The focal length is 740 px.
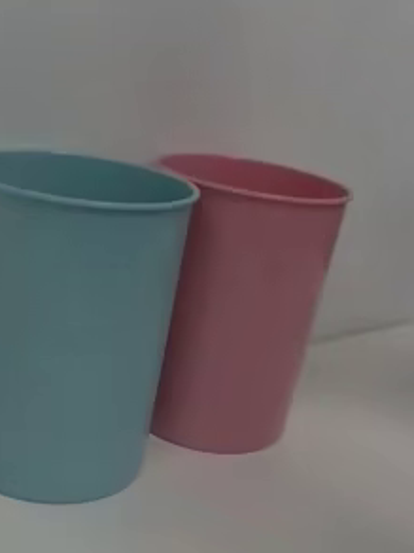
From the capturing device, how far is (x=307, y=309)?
610 mm

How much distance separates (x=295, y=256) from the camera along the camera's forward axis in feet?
1.889

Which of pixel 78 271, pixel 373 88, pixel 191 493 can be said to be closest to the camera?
pixel 78 271

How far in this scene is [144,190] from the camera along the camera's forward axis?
1.888 ft

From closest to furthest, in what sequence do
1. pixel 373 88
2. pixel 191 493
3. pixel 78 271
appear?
pixel 78 271, pixel 191 493, pixel 373 88

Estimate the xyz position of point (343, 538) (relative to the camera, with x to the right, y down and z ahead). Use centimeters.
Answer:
(9.8, 18.8, 52.2)

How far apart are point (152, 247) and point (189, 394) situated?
17.2 cm

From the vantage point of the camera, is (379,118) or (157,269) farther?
(379,118)

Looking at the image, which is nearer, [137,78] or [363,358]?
[137,78]

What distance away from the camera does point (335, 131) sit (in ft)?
2.621

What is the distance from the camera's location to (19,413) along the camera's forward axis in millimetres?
486

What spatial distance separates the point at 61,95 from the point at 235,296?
202 millimetres

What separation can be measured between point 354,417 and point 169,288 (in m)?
0.299

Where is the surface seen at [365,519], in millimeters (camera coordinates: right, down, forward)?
(120, 183, 552)

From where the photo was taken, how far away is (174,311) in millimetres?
589

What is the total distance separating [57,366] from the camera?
47.3cm

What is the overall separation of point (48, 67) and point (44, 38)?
20mm

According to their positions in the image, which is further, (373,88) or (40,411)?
(373,88)

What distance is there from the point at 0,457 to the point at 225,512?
0.168m

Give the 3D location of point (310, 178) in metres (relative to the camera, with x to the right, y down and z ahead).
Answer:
(0.088, -0.082, 0.669)

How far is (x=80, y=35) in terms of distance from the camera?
577mm

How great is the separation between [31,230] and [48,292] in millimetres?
40

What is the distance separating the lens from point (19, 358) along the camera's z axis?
1.557 feet
